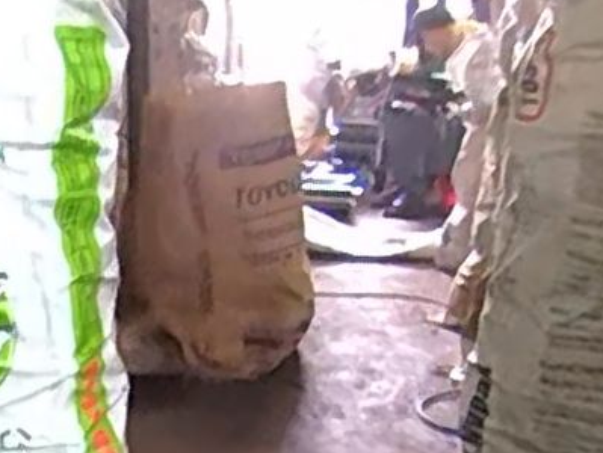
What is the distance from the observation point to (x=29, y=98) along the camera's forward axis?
131.7 centimetres

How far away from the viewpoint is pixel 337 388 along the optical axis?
2286 mm

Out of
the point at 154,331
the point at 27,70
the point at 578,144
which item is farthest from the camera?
the point at 154,331

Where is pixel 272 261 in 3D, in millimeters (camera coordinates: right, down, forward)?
(-63, 76, 2296)

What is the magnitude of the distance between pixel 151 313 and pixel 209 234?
0.230 m

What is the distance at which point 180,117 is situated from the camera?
237.5 centimetres

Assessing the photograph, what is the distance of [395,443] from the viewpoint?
1.944 meters

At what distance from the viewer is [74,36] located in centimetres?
135.2

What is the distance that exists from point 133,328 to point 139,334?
0.070 feet

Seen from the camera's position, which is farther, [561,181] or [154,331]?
[154,331]

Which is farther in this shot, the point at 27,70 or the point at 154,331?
the point at 154,331

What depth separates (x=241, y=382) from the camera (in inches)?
83.62

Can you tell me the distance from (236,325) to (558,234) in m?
0.821

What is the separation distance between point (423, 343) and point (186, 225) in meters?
0.683

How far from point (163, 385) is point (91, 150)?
2.747 ft

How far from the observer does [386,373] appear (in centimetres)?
237.8

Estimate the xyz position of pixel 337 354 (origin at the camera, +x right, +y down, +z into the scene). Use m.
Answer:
(0.084, 0.306, 2.571)

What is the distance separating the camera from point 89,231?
1410 mm

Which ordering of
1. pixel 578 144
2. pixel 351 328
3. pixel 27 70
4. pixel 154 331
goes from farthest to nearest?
1. pixel 351 328
2. pixel 154 331
3. pixel 578 144
4. pixel 27 70

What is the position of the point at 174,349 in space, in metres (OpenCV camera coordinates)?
(-0.259, 0.251, 2.159)

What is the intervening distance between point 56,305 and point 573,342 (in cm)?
74.4

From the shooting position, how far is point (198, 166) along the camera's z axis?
2.355m

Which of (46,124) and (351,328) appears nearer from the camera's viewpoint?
(46,124)
